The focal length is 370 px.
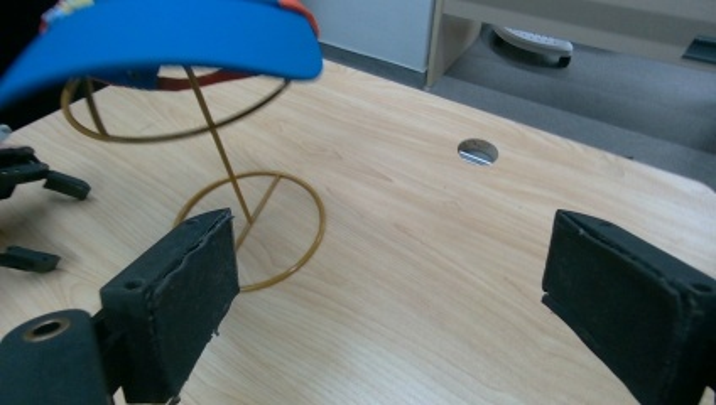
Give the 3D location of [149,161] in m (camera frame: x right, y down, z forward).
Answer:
(-0.259, -0.053, 0.457)

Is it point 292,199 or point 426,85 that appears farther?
point 426,85

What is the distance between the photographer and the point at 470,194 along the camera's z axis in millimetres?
405

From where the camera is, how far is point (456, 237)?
0.367 metres

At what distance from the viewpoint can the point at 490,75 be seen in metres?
1.707

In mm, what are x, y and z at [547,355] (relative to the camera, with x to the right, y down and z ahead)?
(152, 121, 289)

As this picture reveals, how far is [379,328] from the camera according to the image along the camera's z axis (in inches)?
12.11

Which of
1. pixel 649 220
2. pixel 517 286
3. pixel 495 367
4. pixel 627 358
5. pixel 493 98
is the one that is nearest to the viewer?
pixel 627 358

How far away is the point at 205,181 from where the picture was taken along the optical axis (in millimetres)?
430

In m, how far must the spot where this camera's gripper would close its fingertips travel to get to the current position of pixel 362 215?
0.278

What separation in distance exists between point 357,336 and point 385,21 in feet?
4.994

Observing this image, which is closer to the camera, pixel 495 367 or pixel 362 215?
pixel 495 367

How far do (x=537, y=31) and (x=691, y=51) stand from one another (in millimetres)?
430

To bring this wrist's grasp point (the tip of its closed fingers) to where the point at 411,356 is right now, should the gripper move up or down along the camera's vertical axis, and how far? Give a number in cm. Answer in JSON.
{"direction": "down", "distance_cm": 11.4}

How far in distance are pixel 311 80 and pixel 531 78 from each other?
1790 millimetres

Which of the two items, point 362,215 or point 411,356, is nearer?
point 411,356

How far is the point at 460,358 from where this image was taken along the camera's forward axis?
11.40 inches

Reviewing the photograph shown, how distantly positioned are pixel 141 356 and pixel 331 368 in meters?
0.248

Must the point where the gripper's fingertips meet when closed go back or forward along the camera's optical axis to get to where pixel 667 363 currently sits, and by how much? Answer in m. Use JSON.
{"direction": "back", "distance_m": 0.051}

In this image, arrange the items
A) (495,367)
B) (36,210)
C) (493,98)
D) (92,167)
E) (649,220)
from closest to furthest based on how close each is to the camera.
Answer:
(495,367)
(649,220)
(36,210)
(92,167)
(493,98)

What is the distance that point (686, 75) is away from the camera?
1.667 meters

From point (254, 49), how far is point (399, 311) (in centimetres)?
24.2

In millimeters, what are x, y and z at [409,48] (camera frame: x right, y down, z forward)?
(226, -662, 1555)

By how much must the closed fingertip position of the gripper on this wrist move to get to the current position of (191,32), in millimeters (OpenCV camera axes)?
(-74, -76, 31)

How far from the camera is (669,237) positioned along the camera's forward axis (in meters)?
0.362

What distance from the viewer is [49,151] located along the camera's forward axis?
0.475 m

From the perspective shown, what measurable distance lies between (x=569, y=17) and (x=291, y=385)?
1390 millimetres
